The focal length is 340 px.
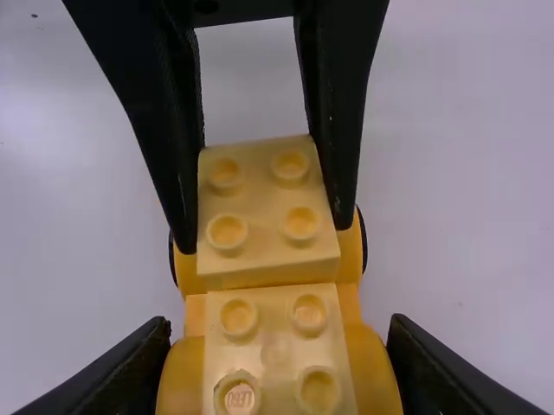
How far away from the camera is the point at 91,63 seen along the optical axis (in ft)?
0.769

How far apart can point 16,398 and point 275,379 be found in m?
0.094

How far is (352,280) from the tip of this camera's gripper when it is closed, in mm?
26

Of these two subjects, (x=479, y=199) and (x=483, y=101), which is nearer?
(x=479, y=199)

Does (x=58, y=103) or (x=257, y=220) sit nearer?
(x=257, y=220)

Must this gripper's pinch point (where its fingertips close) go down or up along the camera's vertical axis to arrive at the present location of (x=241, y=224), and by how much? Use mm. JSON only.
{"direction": "up", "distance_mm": 32}

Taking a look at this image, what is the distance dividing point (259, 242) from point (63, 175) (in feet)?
0.448

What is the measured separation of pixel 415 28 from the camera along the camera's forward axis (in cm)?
25.4

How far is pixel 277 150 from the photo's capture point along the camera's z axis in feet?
0.306

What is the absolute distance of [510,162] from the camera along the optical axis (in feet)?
0.543

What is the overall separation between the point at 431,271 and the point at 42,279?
0.498ft

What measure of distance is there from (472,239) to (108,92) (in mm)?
218

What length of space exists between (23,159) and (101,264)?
88 millimetres

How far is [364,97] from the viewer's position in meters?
0.071

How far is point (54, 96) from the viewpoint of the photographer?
211mm

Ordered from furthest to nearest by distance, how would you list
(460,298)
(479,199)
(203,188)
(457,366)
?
(479,199), (460,298), (203,188), (457,366)

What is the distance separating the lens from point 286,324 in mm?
75

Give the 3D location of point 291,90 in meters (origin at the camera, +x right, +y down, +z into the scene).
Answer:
(0.008, -0.074, 0.207)

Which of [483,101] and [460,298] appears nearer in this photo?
[460,298]

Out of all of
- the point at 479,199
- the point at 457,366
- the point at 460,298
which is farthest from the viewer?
the point at 479,199

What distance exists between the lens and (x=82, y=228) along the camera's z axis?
147 millimetres

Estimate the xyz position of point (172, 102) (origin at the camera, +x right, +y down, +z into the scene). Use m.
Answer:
(-0.021, -0.022, 0.068)

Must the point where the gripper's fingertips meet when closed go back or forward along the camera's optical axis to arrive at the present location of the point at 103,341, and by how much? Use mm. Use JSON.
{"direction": "forward", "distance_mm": 22}

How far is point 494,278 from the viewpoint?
12.8 cm

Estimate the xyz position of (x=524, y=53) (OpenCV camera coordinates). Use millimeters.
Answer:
(168, -108, 229)

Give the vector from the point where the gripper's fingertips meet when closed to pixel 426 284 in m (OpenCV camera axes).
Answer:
(0.055, -0.007, 0.032)
